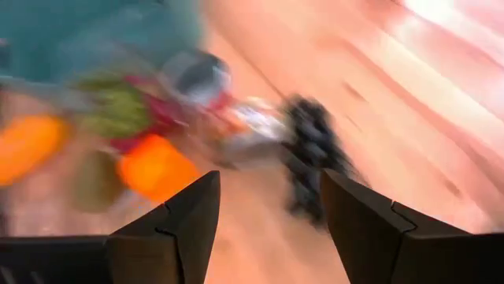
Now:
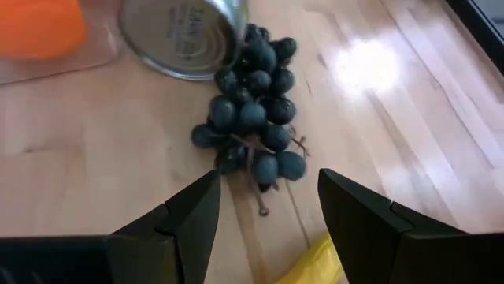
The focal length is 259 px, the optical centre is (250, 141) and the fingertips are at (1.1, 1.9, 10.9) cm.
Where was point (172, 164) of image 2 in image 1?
[281, 229]
